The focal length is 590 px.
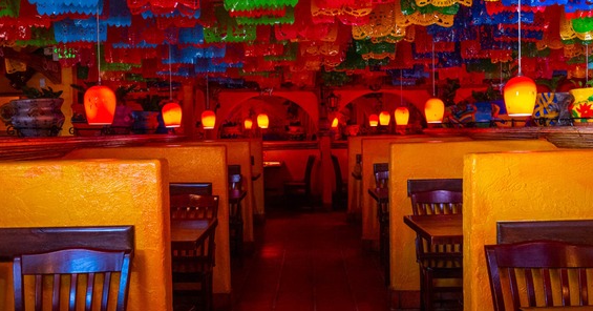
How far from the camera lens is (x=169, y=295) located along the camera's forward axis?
2.90 m

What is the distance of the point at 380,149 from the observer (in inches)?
338

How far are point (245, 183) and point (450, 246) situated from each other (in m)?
4.41

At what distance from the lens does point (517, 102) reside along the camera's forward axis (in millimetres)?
4381

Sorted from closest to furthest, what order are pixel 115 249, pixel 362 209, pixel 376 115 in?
pixel 115 249
pixel 362 209
pixel 376 115

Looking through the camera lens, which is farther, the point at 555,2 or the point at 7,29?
the point at 7,29

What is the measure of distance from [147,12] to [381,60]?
5.11 m

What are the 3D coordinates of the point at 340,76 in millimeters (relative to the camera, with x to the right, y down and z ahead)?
(940, -1688, 12467)

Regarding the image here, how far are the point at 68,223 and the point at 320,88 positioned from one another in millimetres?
13986

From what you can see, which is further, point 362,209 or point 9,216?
point 362,209

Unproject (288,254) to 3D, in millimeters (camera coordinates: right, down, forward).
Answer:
(-111, 1315, 7784)

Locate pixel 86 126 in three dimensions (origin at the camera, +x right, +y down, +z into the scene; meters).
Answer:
(-2.99, -0.41, 8.36)

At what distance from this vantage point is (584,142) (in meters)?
4.83

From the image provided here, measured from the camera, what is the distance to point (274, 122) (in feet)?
68.7

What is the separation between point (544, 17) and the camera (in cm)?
586

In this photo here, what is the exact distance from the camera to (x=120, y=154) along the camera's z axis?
195 inches

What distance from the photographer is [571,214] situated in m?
2.78

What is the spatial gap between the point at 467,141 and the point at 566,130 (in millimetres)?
828

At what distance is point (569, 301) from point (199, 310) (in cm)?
302

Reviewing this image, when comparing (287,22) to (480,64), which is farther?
(480,64)

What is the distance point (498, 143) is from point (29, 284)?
351cm

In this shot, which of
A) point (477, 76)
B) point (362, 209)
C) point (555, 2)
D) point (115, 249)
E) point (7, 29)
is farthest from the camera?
point (477, 76)

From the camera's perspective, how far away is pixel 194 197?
4687 millimetres
